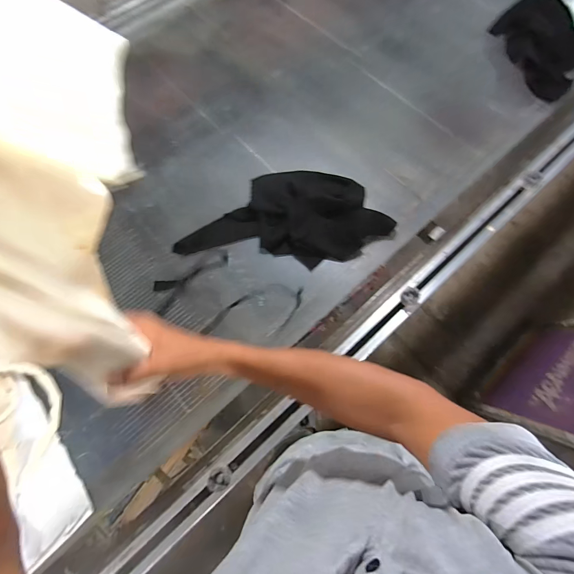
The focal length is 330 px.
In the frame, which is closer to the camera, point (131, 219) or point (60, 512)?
point (60, 512)

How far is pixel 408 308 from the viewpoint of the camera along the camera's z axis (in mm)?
680

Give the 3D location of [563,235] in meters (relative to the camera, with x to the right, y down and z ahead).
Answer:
(1.212, -0.226, 1.389)

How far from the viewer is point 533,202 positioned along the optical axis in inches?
55.80

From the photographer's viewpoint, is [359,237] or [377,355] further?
[377,355]

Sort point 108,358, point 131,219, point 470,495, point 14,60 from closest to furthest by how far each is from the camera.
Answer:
point 14,60 < point 470,495 < point 108,358 < point 131,219

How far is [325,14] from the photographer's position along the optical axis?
1.030m

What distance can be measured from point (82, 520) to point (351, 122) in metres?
1.062

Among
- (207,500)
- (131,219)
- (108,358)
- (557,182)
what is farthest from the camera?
(557,182)

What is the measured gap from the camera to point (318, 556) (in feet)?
0.911

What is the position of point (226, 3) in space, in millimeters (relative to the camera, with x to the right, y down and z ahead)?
(-194, -922, 1037)

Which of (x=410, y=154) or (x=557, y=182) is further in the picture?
(x=557, y=182)

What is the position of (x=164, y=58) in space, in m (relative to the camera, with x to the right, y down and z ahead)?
(-0.365, -0.681, 0.965)

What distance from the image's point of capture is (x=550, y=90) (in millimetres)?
821

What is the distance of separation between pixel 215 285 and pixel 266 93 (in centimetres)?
59.1

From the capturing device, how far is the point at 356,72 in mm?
921

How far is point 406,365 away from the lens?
1.427 meters

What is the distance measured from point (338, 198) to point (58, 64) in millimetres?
606

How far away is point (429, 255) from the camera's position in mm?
752

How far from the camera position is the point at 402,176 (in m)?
0.820

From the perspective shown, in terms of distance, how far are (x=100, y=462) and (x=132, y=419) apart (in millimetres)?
88

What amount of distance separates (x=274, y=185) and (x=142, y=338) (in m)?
0.486

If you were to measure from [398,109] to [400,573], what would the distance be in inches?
37.32
